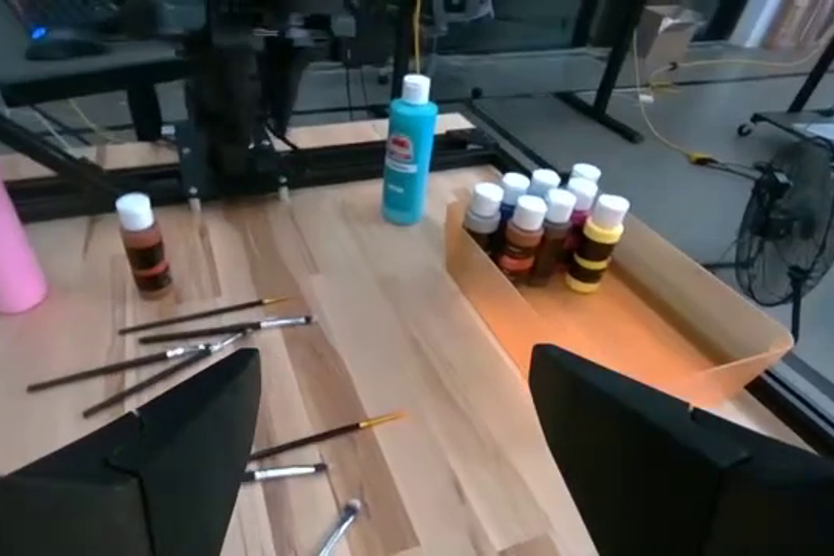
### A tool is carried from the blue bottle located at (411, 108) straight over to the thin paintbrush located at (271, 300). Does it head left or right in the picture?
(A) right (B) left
B

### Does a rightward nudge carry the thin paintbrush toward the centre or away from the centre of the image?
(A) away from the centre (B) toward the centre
B

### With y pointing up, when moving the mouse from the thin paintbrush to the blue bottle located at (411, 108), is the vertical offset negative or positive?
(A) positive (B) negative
A

